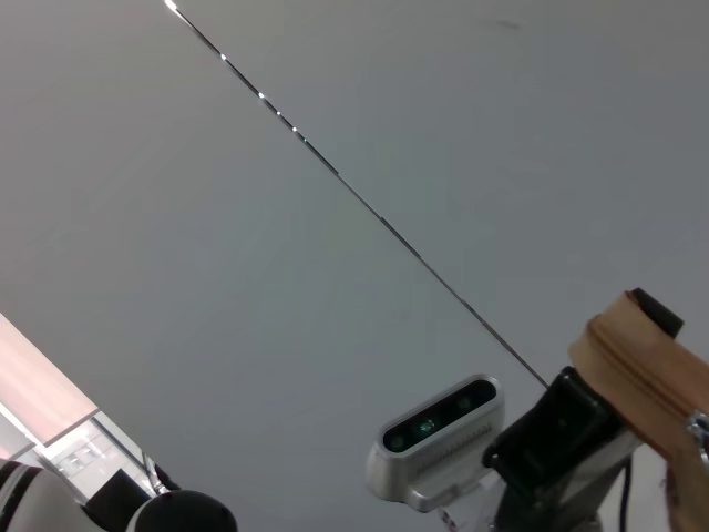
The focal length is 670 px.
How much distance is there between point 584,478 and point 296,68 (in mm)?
595

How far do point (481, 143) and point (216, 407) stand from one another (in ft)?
1.443

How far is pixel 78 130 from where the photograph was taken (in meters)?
0.781

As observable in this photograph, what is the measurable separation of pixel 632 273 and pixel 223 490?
0.547 meters

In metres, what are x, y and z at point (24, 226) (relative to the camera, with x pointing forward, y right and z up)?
(0.800, -0.398, 0.049)

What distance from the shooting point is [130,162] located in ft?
2.563

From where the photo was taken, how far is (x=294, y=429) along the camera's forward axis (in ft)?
2.654

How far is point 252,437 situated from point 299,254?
0.231 metres

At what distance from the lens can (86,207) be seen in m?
0.792

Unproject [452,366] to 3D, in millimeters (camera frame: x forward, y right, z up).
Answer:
(788, 106, -116)

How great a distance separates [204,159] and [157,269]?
143 millimetres

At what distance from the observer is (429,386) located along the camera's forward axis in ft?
2.599

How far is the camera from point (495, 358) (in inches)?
30.83

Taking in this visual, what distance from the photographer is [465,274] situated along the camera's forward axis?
2.535ft

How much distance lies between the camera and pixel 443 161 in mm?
757

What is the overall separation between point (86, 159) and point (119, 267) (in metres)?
0.131

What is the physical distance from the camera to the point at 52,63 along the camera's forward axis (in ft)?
2.539

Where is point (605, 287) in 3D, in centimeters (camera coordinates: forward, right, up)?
(76.5, 27.6, -2.2)
